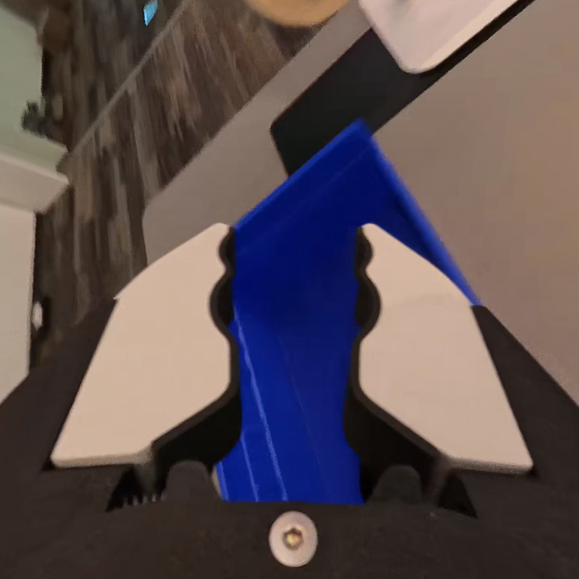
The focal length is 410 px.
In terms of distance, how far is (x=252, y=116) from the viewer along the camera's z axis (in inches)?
20.24

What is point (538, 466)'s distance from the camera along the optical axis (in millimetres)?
64

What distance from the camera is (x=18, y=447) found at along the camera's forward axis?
6.6 cm

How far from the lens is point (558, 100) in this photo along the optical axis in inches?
11.22

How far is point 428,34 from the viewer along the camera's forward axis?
1.179 feet

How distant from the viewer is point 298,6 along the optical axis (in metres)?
0.274

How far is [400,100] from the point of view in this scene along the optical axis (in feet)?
1.227

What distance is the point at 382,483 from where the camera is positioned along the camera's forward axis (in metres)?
0.061

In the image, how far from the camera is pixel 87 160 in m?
2.835
